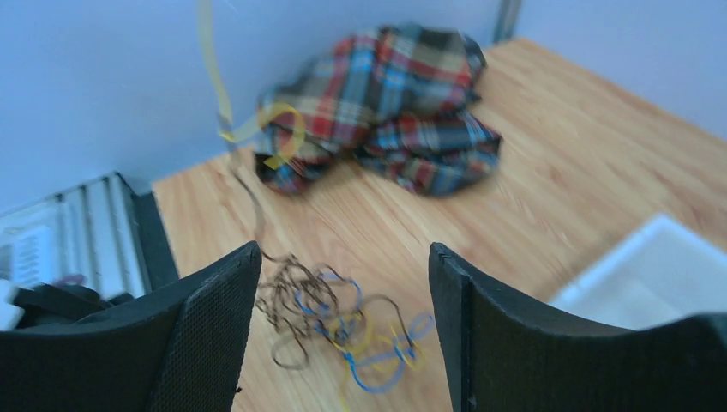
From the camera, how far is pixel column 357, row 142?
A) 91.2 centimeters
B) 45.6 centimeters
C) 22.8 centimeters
B) 45.6 centimeters

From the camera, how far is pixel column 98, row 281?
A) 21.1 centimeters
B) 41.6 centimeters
B) 41.6 centimeters

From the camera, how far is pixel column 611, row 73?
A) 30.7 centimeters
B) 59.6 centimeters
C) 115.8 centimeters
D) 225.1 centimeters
B) 59.6 centimeters

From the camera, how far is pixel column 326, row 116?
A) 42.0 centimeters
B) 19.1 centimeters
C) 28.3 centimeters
A) 42.0 centimeters

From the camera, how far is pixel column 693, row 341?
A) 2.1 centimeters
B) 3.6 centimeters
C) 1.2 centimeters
B) 3.6 centimeters

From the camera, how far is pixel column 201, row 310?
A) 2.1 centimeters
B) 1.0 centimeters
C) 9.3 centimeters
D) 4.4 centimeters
C) 9.3 centimeters

